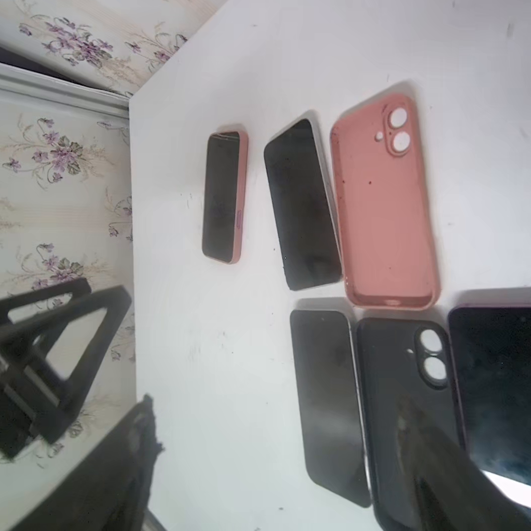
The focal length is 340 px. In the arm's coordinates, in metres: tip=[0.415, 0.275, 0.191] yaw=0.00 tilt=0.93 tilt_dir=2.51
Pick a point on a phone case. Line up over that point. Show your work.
Phone case: at (388, 257)
Where the gripper would land: (476, 321)
Error right in the image ≈ -0.063 m
Error up in the image ≈ 0.035 m
Image right, in the arm's axes = (cos(yaw), sin(yaw)) = (cos(0.00), sin(0.00)) = (1.000, 0.000)
Image up, in the arm's axes = (-sin(yaw), cos(yaw)) = (0.000, 1.000)
Move = error right × image right + error up × image up = -0.063 × (1.000, 0.000) + 0.035 × (0.000, 1.000) = (-0.063, 0.035) m
Goal = tip + move = (0.415, 0.275) + (-0.063, 0.035) = (0.352, 0.310) m
Distance to move = √((-0.063)² + 0.035²) = 0.072 m
Already lined up (within 0.02 m)? 0.072 ≥ 0.02, so no
